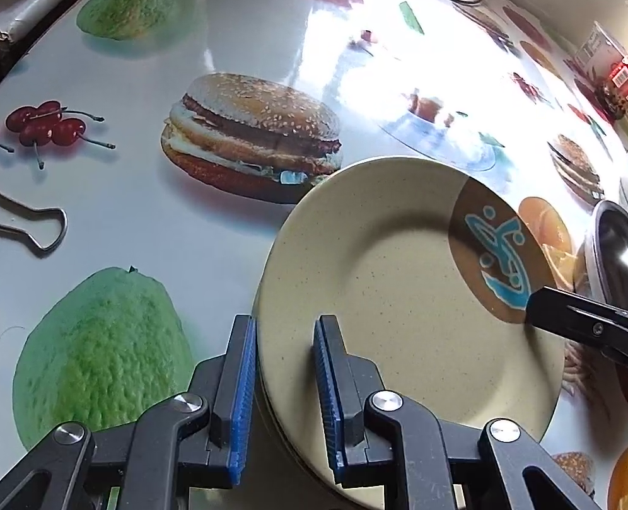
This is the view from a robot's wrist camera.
For my depth test, please say which of the surface at (533, 199) and the surface at (377, 165) is the farther object. Use a full sentence.

Of the surface at (533, 199) and the surface at (377, 165), the more distant from the viewpoint is the surface at (533, 199).

What's the camera's distance to the surface at (93, 153)? Use a full sentence.

The surface at (93, 153) has a depth from the camera of 15.9 cm.

distance from camera to the surface at (287, 240)? Use a full sentence.

The surface at (287, 240) lies at roughly 13.1 cm from the camera.

does the surface at (418, 490) sit closer to the lens than the surface at (340, 345) does

yes

